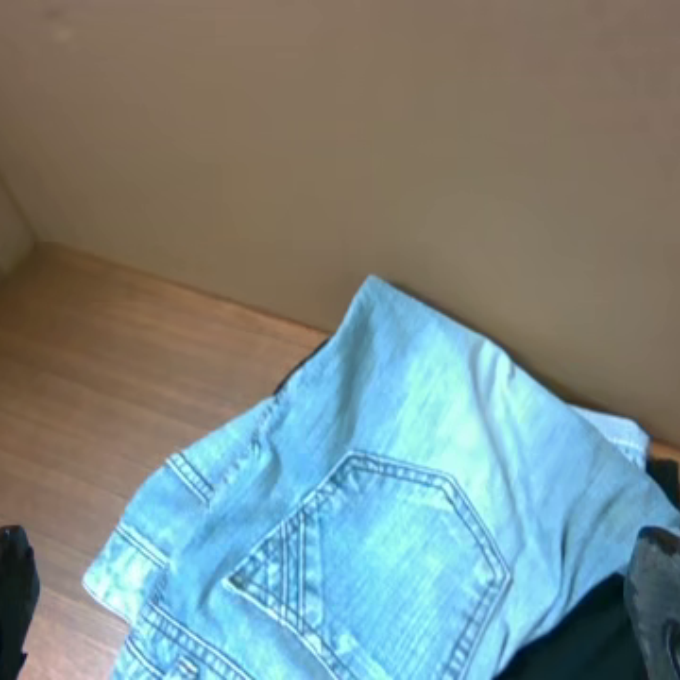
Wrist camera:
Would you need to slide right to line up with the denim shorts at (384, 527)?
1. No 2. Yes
2
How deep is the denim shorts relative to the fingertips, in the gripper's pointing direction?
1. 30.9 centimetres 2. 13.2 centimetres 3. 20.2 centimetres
3
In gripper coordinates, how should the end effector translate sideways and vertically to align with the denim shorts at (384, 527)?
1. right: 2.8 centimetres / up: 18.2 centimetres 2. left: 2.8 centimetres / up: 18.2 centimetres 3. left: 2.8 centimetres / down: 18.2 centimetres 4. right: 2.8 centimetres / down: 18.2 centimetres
4
